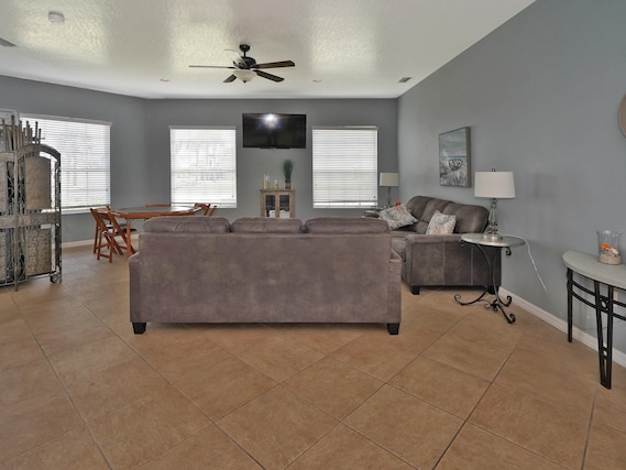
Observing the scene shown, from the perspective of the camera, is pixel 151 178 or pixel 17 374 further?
pixel 151 178

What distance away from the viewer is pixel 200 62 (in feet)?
15.8

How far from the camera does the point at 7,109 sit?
17.3 ft

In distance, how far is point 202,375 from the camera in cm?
216

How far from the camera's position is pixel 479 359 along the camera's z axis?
2.44 metres

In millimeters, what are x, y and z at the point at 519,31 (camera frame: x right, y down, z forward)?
(1939, -1914, 3412)

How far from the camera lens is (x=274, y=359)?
2.38 metres

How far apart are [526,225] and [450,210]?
1126 mm

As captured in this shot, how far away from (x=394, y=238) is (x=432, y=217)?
1.75ft

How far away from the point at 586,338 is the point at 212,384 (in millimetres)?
2687

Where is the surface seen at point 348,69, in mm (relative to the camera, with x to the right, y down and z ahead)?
(506, -2403, 5184)

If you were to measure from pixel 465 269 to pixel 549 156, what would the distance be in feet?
4.27

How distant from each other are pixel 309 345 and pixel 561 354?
1745mm

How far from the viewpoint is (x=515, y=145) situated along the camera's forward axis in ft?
11.6

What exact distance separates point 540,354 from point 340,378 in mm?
1455

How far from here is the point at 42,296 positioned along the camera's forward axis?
3612 millimetres

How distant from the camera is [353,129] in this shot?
7022mm

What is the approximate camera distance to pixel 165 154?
701cm

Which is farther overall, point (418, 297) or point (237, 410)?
point (418, 297)

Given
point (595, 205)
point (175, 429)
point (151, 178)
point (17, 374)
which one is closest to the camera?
point (175, 429)

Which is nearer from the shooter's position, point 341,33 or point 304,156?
point 341,33

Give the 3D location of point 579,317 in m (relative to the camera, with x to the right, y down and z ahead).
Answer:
(2.02, 0.63, 2.78)

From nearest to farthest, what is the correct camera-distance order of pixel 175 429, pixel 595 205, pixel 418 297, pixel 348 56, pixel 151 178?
pixel 175 429 < pixel 595 205 < pixel 418 297 < pixel 348 56 < pixel 151 178
